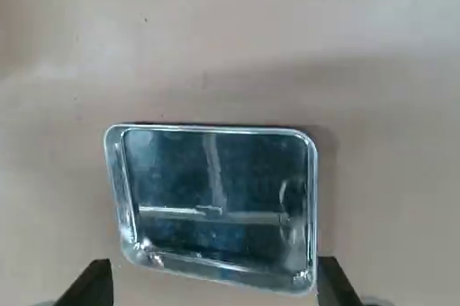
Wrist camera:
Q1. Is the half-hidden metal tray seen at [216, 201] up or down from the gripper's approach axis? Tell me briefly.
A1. Go down.

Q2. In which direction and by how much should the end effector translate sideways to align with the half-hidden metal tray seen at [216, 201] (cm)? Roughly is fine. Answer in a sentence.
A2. The TCP must translate sideways to align with the half-hidden metal tray, by 2 cm to the left.

